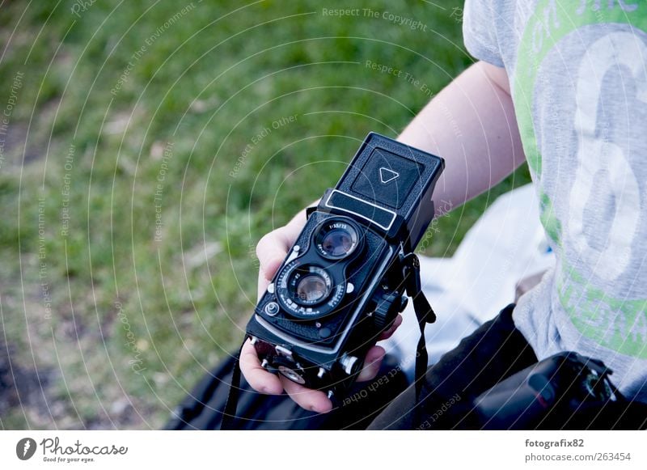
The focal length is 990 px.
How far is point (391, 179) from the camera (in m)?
0.68
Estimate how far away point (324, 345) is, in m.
0.65
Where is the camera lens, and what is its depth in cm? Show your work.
Location: (336, 239)
Edge pixels: (315, 245), (357, 232)
Apparent size = √((357 - 315)² + (245 - 232)²) = 44 px
Actual size ≈ 2.9 cm
Depth = focal length · actual size / apparent size = 990 · 2.9 / 44 = 65.2 cm
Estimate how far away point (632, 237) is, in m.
0.64
